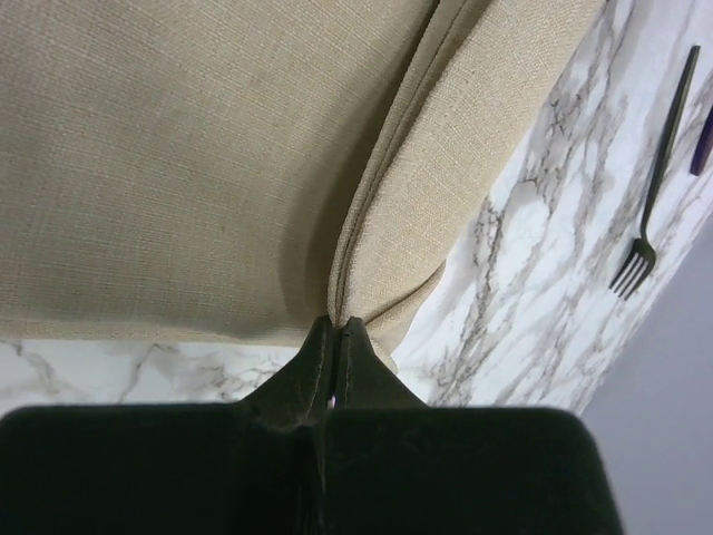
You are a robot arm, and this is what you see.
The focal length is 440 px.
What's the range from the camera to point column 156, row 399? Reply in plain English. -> The scene depth at point column 156, row 399 is 17.5 centimeters.
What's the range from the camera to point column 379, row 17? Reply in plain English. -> The scene depth at point column 379, row 17 is 13.4 centimeters.
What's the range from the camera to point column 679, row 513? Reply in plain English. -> The scene depth at point column 679, row 513 is 55.1 centimeters.
